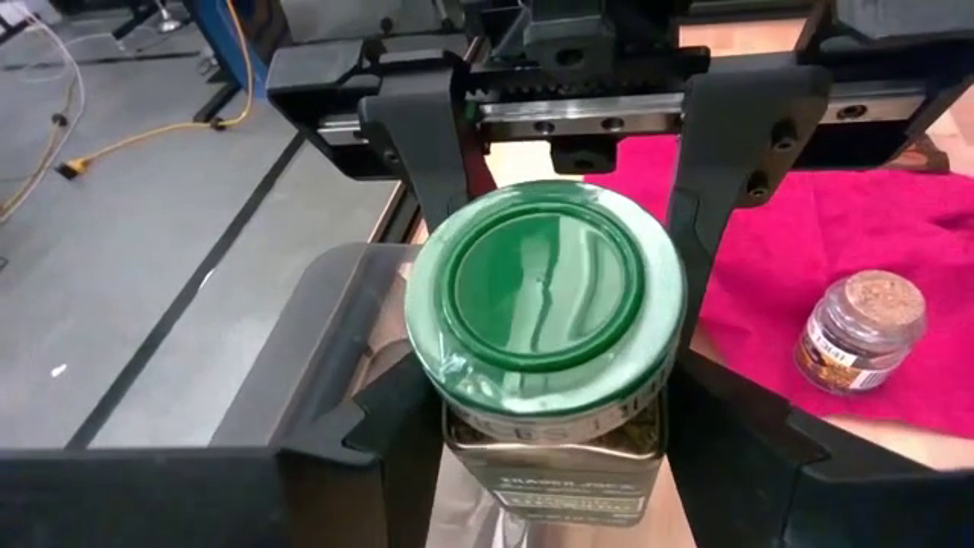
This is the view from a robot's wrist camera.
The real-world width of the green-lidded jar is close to 4.5 centimeters.
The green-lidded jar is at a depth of 8.1 centimeters.
